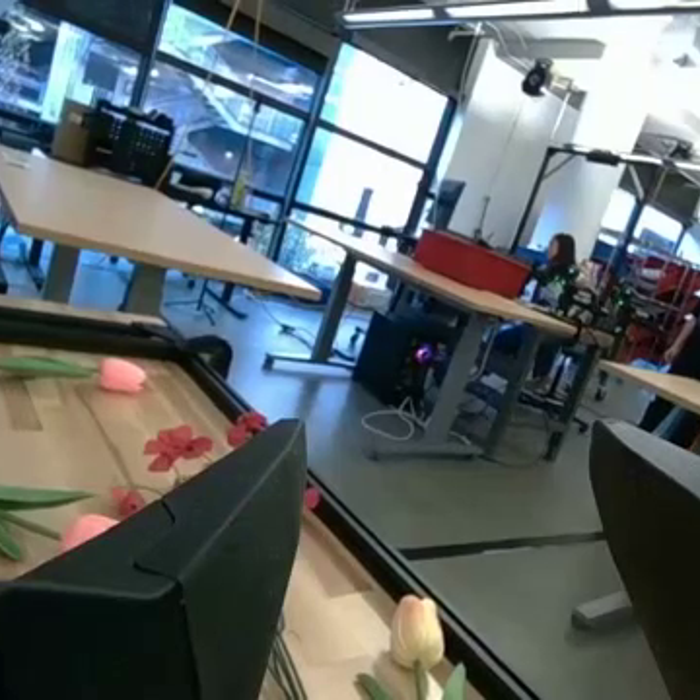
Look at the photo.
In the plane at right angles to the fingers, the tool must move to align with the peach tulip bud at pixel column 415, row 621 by 0 inches to the left and 10 inches down.
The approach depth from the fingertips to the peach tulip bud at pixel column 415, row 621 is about 8 inches.
